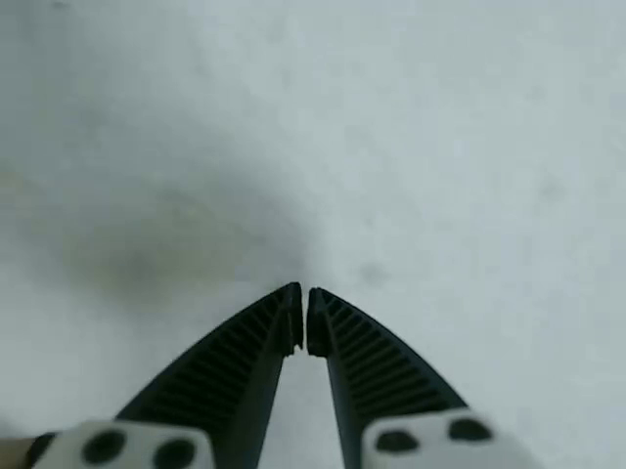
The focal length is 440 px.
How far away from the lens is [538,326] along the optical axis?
0.15 meters

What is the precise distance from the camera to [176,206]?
0.415 ft

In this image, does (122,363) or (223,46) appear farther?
(122,363)

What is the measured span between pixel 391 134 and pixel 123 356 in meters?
0.11

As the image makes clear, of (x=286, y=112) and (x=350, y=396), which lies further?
(x=286, y=112)

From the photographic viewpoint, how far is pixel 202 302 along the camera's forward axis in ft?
0.46

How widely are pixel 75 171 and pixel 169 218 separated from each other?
0.089 ft

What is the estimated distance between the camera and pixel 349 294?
14.2 cm

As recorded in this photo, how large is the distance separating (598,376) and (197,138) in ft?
0.53

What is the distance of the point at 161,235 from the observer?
13.0cm

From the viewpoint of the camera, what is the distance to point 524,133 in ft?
0.40

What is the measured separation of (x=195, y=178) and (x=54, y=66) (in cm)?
4.3

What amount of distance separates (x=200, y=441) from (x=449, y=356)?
0.10m

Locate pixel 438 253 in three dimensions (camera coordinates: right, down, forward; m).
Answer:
(0.036, 0.006, 0.138)

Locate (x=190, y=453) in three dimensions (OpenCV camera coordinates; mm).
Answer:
(-21, 35, 71)

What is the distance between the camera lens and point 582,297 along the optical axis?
0.482 feet

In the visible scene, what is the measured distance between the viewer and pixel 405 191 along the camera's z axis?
0.421ft

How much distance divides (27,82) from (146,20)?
3.5 centimetres

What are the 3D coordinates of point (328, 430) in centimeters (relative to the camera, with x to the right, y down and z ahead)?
(0.2, 7.4, 16.7)

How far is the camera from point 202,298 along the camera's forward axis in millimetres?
139

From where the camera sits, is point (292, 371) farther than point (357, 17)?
Yes
